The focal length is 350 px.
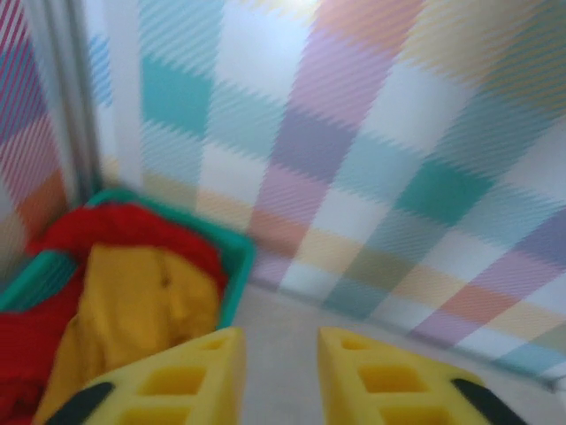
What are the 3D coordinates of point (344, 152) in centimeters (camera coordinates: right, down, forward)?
(8.1, -7.4, 42.5)

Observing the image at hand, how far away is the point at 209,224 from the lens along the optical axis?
55.3 centimetres

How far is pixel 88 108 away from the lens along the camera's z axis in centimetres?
45.0

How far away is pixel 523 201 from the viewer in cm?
41.8

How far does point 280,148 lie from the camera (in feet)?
1.444

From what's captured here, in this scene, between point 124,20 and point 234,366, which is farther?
point 124,20

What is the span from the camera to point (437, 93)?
353 mm

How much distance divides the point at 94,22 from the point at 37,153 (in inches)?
6.82

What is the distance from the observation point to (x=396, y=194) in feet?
1.477

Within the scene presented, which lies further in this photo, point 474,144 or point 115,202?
point 115,202

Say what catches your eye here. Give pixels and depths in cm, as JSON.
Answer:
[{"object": "yellow shirt", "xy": [142, 310], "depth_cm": 42.4}]

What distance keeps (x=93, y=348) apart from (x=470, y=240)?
50.0 cm

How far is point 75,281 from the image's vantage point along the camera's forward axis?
47.7 centimetres

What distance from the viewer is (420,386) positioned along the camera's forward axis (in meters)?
0.064

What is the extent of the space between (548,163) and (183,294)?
0.460 m

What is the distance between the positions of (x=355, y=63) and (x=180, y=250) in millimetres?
352

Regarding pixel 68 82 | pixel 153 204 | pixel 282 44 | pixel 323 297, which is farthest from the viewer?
pixel 323 297

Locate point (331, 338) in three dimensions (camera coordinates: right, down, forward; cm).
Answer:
(1.3, 3.0, 8.2)
